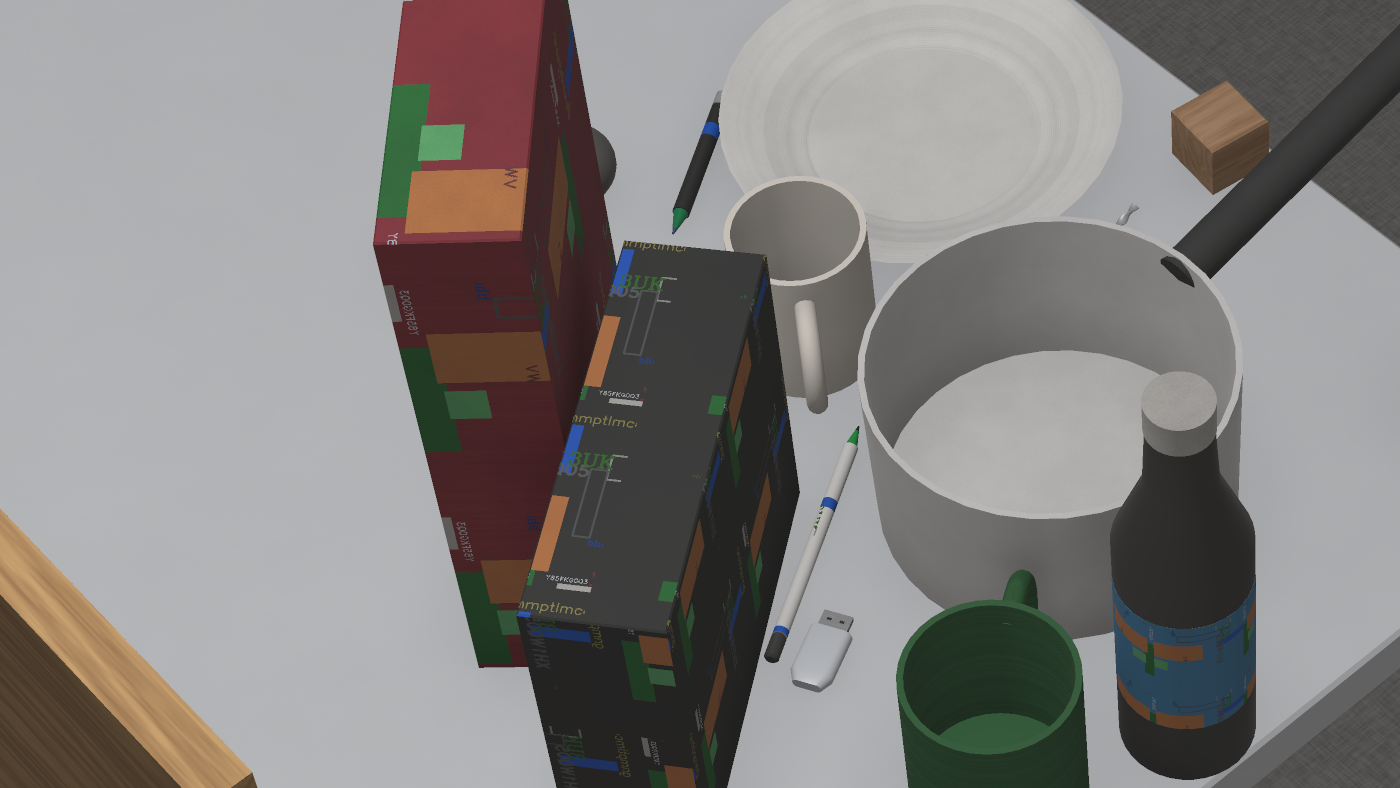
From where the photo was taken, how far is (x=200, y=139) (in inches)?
86.60

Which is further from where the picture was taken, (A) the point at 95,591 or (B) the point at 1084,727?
(A) the point at 95,591

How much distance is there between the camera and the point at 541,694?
6.004 feet

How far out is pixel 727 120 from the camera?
2.141 meters

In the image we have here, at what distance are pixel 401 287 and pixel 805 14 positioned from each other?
1.546 ft

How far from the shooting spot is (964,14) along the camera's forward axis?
218.3 cm

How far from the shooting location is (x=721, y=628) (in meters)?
1.880

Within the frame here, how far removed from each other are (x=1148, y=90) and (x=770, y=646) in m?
0.374

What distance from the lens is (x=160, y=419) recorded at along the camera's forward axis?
2092 millimetres

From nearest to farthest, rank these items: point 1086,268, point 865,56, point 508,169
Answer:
point 508,169, point 1086,268, point 865,56

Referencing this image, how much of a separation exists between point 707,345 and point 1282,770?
933 mm

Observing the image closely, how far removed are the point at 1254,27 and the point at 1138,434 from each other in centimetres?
109.3

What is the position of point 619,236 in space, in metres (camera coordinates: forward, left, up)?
(2.132, 0.039, 0.077)

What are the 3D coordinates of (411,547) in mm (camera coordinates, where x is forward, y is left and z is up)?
(2030, 133, -71)

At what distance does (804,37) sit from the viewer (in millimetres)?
2179

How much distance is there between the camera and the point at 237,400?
82.44 inches
